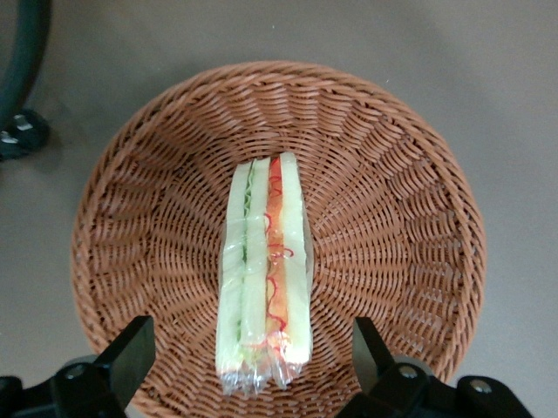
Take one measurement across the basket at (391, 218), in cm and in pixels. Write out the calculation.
Physical span ≈ 29.0 cm
Edges: (73, 239), (484, 239)
Apparent span = 484 − 73 = 411 px
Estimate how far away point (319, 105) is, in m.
0.24
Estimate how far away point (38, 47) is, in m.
0.28
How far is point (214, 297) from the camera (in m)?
0.28
